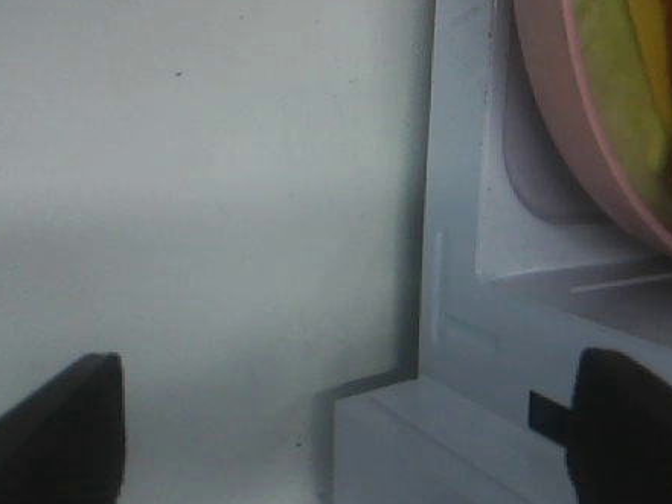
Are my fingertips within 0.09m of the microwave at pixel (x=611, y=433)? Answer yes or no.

yes

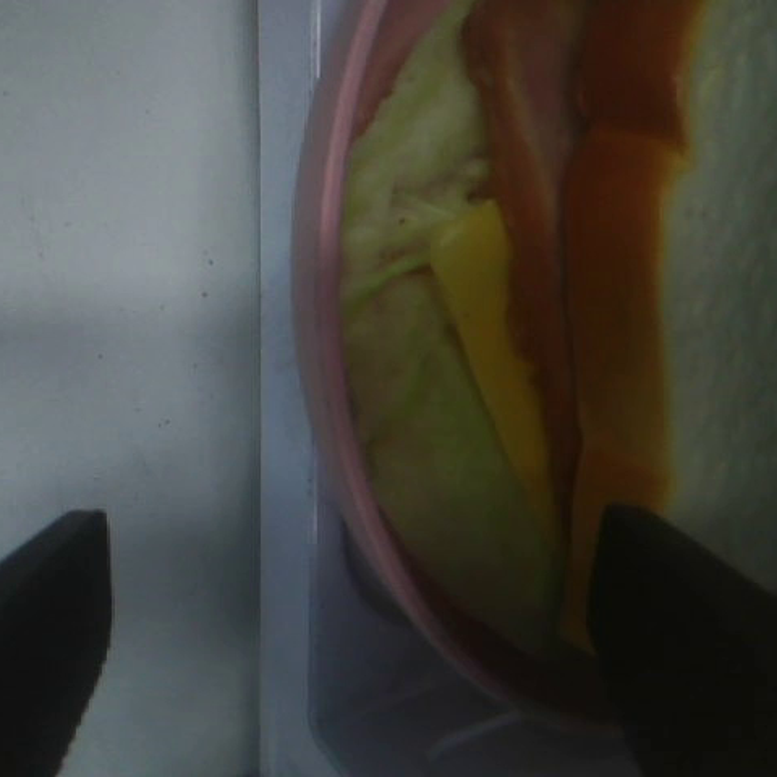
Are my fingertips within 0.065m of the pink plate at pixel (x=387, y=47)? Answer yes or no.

no

